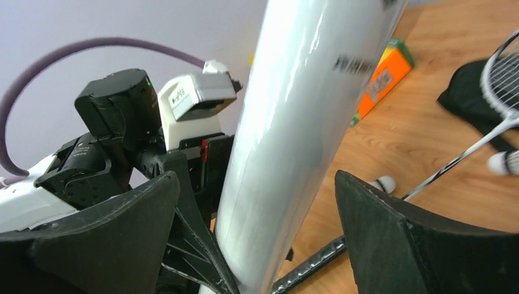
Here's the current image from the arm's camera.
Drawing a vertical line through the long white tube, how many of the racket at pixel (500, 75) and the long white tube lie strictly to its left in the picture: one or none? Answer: none
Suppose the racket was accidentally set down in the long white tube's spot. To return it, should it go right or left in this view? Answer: right
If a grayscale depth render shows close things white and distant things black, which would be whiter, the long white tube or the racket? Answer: the long white tube
